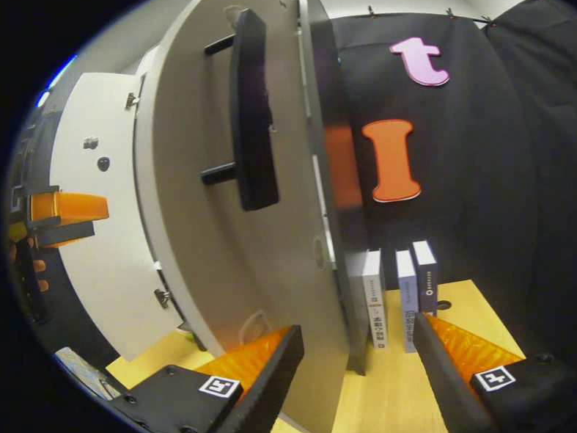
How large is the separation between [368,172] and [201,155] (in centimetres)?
69.8

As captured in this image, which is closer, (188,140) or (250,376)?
(250,376)

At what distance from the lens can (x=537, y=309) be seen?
45.2 cm

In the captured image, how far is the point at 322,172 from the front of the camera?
12.20 inches

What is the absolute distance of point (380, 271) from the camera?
1.550 feet

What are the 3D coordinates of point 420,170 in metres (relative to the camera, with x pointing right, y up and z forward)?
(0.428, 0.180, 0.669)

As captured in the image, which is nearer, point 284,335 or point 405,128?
point 284,335

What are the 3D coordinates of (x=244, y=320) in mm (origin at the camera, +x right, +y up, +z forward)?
(-32, -72, 133)

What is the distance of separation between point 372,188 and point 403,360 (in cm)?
60.2

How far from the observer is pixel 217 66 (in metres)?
0.125

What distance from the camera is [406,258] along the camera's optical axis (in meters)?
0.489

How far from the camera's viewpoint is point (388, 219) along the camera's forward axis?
0.740 meters

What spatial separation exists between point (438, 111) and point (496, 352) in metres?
0.837

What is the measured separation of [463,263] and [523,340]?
1.897 ft

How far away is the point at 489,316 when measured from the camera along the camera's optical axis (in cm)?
41.7

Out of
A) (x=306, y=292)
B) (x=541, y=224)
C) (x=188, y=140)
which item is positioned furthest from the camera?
(x=541, y=224)

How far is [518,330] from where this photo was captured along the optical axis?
1.708 feet
